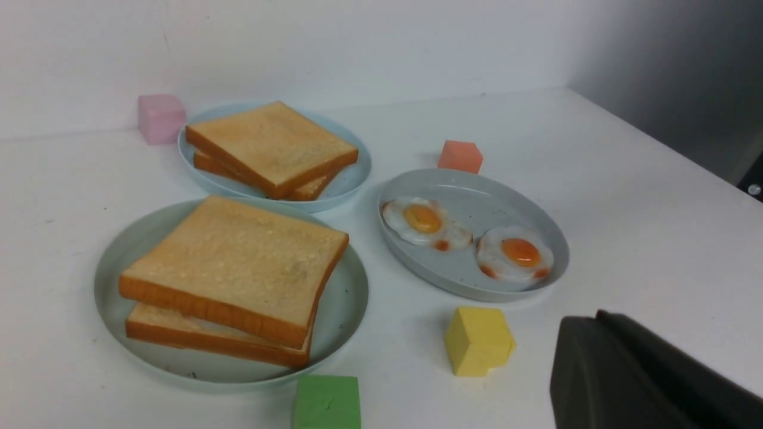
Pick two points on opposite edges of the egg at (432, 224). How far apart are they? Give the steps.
Real size ≈ 9.1 cm
Edges: (381, 213), (471, 233)
Size in the image = sqrt((471 - 381)^2 + (233 - 213)^2) = 92 px
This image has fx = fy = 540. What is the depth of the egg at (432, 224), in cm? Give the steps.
Depth = focal length * real size / size in the image = 540 * 9.1 / 92 = 53.4 cm
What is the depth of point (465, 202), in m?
0.587
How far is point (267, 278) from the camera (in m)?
0.360
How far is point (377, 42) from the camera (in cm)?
66.0
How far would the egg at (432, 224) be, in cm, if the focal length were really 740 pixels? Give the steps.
Depth = focal length * real size / size in the image = 740 * 9.1 / 92 = 73.2 cm
